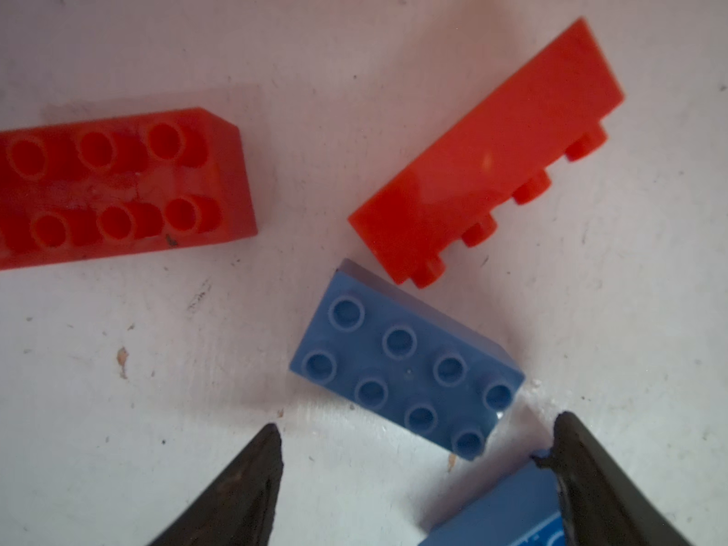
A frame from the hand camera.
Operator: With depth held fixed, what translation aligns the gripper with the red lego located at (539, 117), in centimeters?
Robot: Right 3.4 cm and up 8.5 cm.
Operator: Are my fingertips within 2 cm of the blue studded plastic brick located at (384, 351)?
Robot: No.
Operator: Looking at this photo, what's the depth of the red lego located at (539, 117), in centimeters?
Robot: Approx. 6.8 cm.
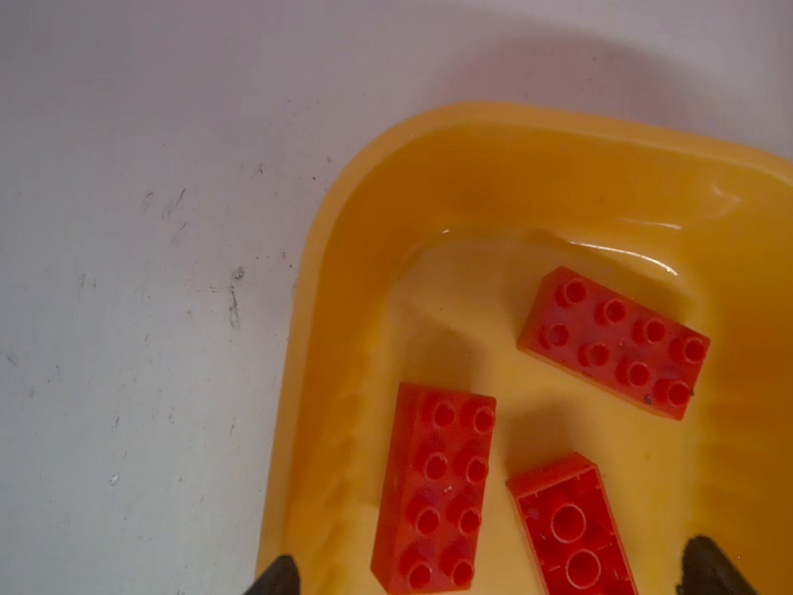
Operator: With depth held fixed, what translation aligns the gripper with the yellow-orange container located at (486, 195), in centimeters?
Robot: Right 1.4 cm and up 5.9 cm.
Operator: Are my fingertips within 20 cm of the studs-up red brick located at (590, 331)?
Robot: Yes.
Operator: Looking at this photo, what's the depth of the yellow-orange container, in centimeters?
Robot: Approx. 15.6 cm.
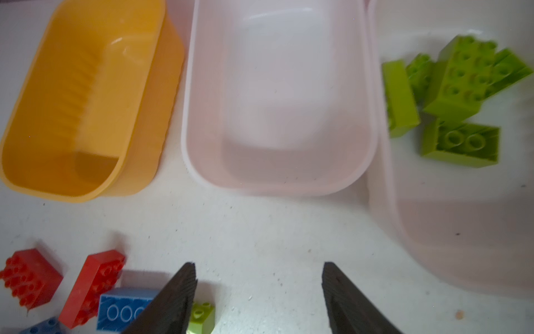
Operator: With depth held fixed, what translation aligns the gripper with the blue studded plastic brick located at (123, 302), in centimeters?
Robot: Left 14.1 cm and down 12.5 cm.
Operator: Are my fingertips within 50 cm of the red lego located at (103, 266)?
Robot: Yes.
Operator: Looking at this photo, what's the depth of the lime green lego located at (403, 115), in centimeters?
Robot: Approx. 17.0 cm.
